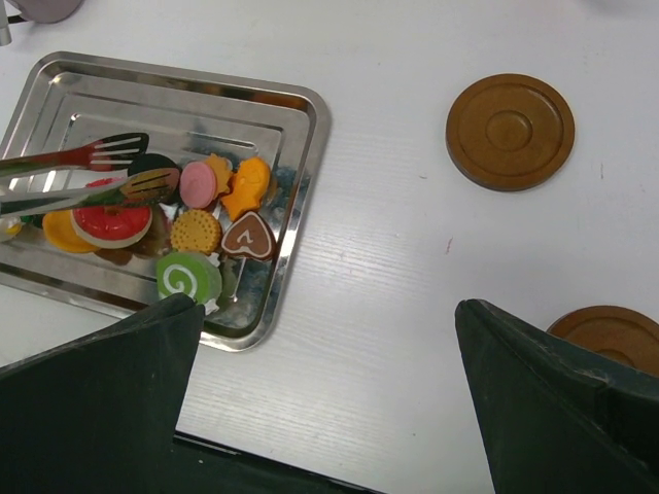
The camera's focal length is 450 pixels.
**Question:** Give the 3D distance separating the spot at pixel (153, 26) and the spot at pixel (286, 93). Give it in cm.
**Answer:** 18.8

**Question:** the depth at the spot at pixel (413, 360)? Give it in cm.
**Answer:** 37.4

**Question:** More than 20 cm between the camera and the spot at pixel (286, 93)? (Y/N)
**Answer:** Y.

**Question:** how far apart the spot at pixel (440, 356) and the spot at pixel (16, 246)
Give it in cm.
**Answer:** 43.6

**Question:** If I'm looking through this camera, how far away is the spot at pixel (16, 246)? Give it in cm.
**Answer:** 45.9

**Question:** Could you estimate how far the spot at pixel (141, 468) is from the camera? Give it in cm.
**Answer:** 10.6

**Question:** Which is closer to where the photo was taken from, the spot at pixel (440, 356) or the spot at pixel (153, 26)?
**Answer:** spot at pixel (440, 356)

